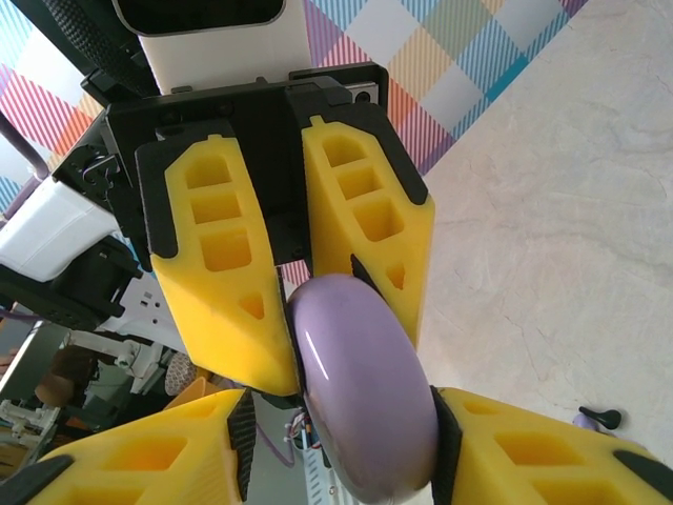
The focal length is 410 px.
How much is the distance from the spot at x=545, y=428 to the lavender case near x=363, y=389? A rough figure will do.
0.03 meters.

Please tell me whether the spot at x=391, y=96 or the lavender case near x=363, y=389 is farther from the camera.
The spot at x=391, y=96.

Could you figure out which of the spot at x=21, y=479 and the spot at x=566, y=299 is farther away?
The spot at x=566, y=299.

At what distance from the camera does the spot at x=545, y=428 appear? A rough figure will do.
0.07 meters.

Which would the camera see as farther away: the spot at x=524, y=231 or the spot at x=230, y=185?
The spot at x=524, y=231.

